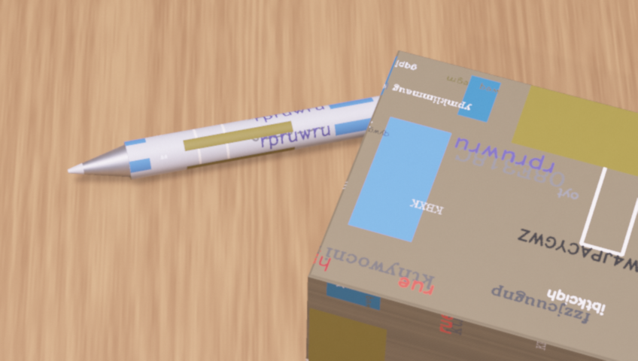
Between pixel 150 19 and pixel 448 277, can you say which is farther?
pixel 150 19

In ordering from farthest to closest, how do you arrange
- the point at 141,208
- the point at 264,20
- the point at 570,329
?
the point at 264,20, the point at 141,208, the point at 570,329

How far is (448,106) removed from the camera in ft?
2.52

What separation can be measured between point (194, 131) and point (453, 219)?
121 millimetres

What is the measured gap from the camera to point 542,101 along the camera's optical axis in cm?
77.1

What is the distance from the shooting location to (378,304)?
2.391 ft

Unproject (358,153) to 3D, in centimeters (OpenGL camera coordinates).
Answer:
(1.3, 0.9, -75.7)

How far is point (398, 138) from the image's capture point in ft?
2.50

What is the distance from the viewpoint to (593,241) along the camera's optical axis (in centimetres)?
73.8

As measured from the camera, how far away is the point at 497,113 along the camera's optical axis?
76.8cm

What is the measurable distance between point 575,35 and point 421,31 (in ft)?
0.19

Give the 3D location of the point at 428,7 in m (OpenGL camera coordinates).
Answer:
(0.042, 0.066, -0.873)

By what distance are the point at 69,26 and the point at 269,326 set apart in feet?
0.51

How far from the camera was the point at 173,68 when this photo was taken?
2.802ft

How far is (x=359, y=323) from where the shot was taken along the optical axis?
29.16 inches

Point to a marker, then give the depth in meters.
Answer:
(234, 141), 0.818 meters

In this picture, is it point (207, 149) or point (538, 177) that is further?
point (207, 149)

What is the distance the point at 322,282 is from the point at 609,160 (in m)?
0.11
